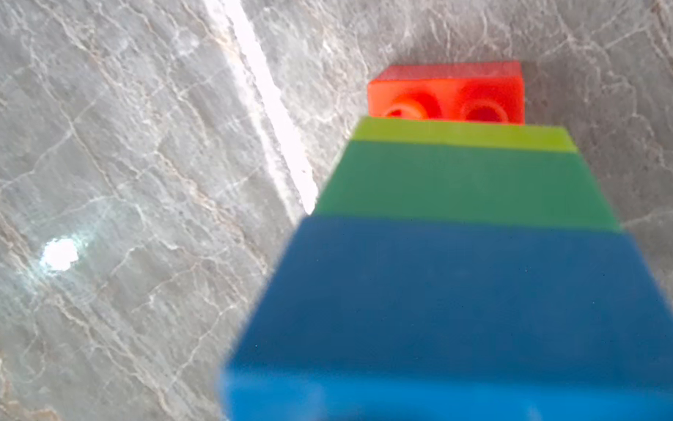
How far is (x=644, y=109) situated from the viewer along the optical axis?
101mm

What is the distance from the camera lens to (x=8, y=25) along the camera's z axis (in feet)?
0.456

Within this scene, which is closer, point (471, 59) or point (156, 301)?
point (471, 59)

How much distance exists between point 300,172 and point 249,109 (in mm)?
19

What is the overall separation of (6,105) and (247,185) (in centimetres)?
6.7

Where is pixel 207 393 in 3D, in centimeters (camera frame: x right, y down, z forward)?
(-3.7, 5.1, 17.0)

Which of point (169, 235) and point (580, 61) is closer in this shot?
point (580, 61)

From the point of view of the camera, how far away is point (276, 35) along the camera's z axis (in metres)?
0.120

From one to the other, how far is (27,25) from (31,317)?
0.084m

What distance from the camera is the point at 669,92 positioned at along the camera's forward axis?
98 mm

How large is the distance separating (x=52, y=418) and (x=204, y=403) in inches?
2.16

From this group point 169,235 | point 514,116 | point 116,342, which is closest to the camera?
point 514,116

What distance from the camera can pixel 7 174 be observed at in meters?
0.158

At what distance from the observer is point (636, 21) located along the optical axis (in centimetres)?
9.4

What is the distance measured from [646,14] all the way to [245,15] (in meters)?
0.092

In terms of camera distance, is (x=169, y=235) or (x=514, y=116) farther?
(x=169, y=235)

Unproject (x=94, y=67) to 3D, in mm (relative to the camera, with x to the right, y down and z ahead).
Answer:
(-59, -35, 137)

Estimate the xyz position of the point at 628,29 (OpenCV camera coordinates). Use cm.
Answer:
(6.4, -3.7, 9.6)

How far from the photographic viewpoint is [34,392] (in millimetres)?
189

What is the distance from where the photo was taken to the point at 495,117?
94 mm

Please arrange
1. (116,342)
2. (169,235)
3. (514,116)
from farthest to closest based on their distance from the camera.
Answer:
(116,342) > (169,235) > (514,116)

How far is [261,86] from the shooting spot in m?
0.126
